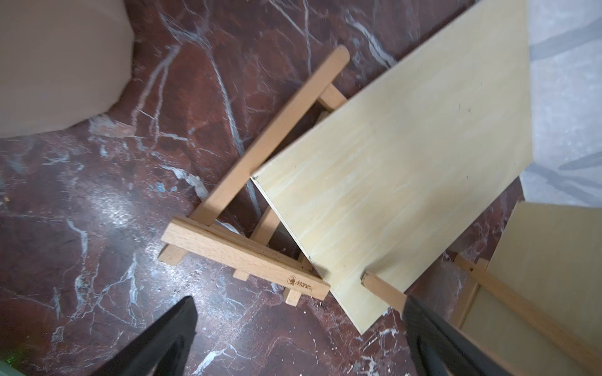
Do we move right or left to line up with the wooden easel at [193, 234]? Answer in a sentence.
To line up with the wooden easel at [193, 234], the gripper must shift left.
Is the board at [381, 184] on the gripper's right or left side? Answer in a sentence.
With the gripper as reference, the board at [381, 184] sits to the right.
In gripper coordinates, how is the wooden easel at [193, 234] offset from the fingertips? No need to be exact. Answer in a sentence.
In the end effector's own frame, reaching the wooden easel at [193, 234] takes a move of 92 millimeters to the left, 29 millimeters down and 84 millimeters forward.
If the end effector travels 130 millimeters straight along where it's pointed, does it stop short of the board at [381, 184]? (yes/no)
Yes.
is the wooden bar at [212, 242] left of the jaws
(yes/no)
Yes.
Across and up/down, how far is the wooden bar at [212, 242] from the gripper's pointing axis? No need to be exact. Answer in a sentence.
Aligning the claw with the wooden bar at [212, 242] in the end effector's frame takes 79 millimeters to the left and 40 millimeters down.
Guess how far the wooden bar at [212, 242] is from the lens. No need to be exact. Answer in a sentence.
From the viewpoint of this photo, the wooden bar at [212, 242] is 191 millimeters away.
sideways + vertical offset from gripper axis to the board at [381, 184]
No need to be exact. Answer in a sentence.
The sideways and vertical offset from the gripper's axis to the board at [381, 184] is 107 millimeters to the right and 34 millimeters down.
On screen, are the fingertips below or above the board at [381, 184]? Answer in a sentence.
In the photo, the fingertips are below the board at [381, 184].
